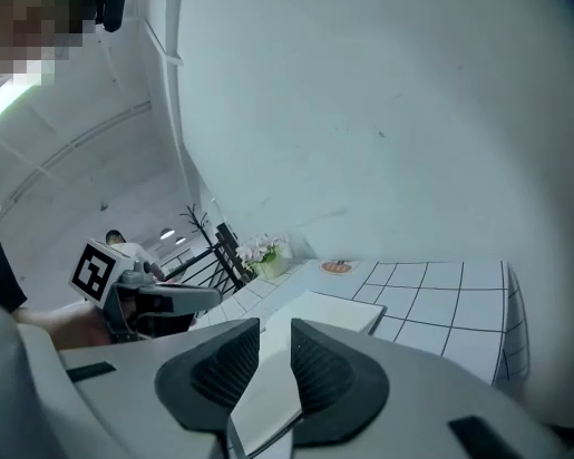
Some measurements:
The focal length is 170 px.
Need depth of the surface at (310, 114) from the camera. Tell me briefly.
About 13.5 in.
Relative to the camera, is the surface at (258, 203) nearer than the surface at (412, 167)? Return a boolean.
false
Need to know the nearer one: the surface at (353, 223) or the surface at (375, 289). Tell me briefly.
Should be the surface at (375, 289).
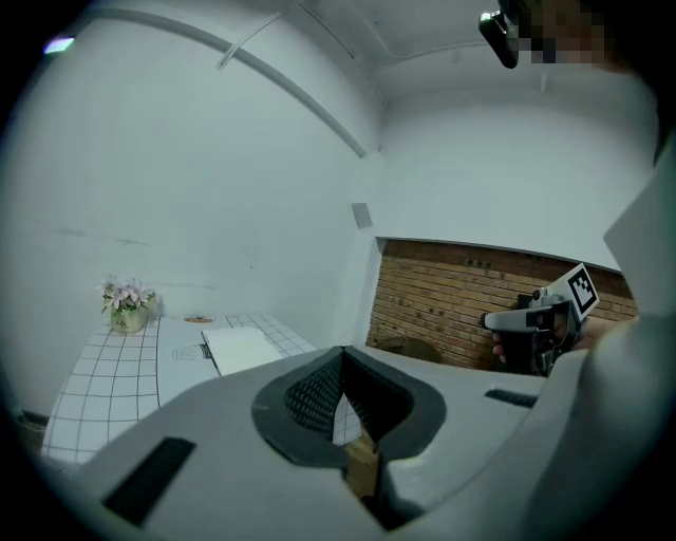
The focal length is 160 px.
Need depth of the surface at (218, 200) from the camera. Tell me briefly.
About 23.4 in.
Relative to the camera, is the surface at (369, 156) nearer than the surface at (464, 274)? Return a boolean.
false
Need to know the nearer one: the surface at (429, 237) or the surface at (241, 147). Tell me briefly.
Should be the surface at (241, 147).
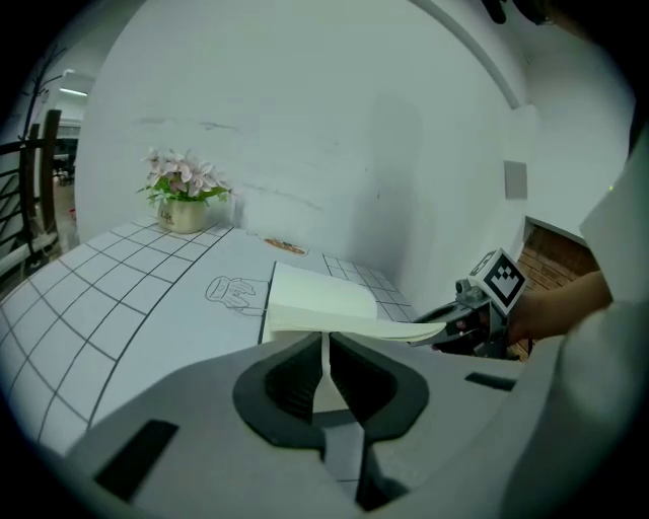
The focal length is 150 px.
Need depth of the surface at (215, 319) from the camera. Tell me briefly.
About 6.5 in.
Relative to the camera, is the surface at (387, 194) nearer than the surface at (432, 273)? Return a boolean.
true
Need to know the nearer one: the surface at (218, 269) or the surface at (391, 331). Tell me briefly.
Should be the surface at (391, 331).
